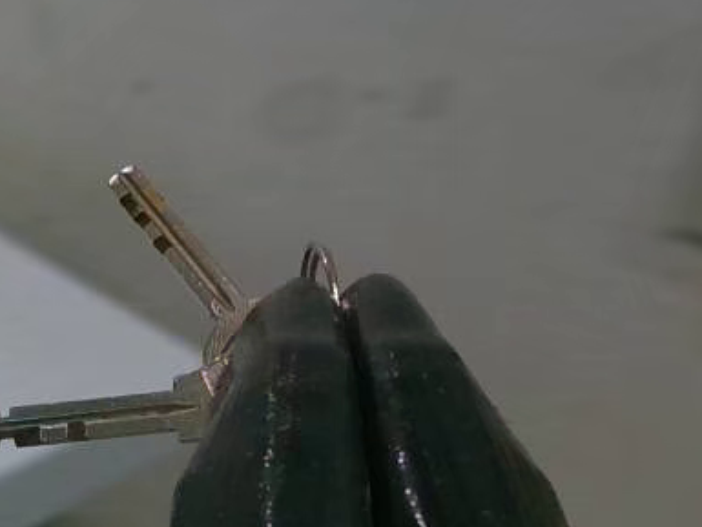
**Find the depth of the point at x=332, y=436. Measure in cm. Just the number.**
6.4

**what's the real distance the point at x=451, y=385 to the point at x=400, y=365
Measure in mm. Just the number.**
5

